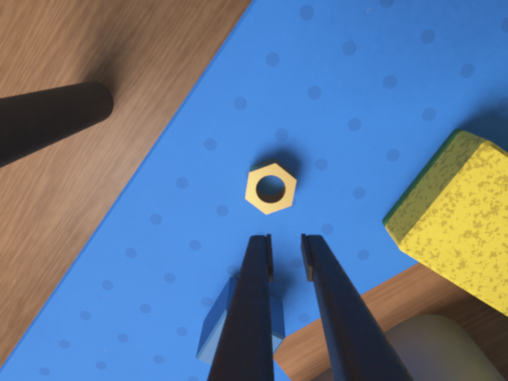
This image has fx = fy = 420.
What is the up/down distance the TCP must travel in the tool frame to align with pixel 206,89? Tell me briefly. -> You need 3.7 centimetres up.
In the wrist cam view, is pixel 363,279 up or down from where the gripper points, and by how much? Tell me briefly. -> 7.6 centimetres down in the tool frame.
how much sideways and how much vertical for the gripper to target pixel 507,97
Tell me briefly. -> Move 12.3 centimetres to the right and 3.4 centimetres up.
How far must you still advance to be level with the sponge at 459,216? Tell me briefly. -> That'd be 6.1 centimetres.
remaining end effector advance to the nut at 274,200? Tell me briefly. -> 8.9 centimetres in the pointing direction.
Is my end effector aligned on the sponge at 459,216 inside 5 centimetres? -> No.
tcp to pixel 507,97 along the approach axis, how far
Tell me briefly. -> Pixel 507,97: 9.8 centimetres.
